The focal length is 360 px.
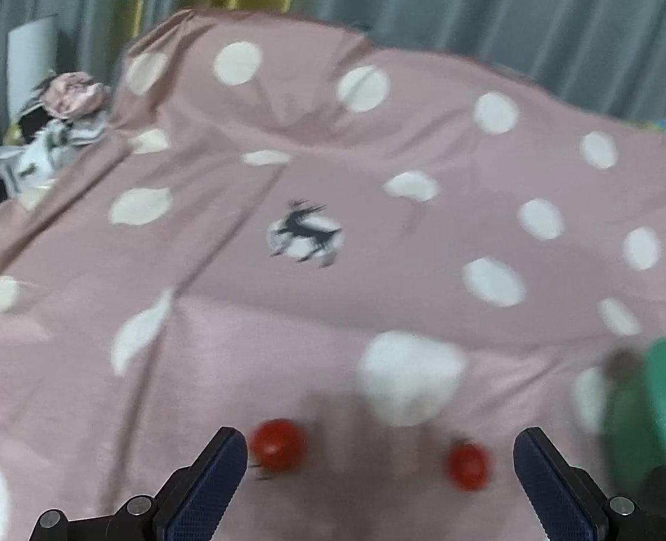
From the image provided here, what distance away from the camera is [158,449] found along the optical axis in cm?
16.3

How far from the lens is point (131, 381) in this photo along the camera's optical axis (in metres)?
0.174

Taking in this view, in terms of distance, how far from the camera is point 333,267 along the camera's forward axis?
31.7cm

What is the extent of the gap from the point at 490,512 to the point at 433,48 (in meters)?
0.937

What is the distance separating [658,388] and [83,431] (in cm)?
39.3

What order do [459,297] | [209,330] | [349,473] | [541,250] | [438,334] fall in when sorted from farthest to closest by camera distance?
1. [541,250]
2. [459,297]
3. [438,334]
4. [209,330]
5. [349,473]

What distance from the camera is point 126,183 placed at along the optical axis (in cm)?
36.3

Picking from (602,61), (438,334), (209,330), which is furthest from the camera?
(602,61)

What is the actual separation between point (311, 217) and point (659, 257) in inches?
21.82

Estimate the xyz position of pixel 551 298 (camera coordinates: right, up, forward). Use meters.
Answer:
(0.246, -0.025, 0.350)

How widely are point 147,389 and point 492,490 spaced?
0.221 metres

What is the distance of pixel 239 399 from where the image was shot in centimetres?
19.8

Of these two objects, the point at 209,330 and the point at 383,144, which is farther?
the point at 383,144

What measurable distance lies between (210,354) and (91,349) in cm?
9.8

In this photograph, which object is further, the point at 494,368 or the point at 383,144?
the point at 383,144

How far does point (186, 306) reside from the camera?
221 millimetres

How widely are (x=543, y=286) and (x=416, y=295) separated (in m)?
0.176

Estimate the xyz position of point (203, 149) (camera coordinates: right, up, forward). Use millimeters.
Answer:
(-176, 167, 447)

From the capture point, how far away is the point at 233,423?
18.8 cm

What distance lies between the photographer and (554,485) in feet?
0.213

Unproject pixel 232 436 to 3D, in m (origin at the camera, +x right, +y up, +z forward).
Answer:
(-0.032, -0.048, 0.097)

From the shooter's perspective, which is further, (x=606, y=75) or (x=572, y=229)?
(x=606, y=75)

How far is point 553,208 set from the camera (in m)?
0.468
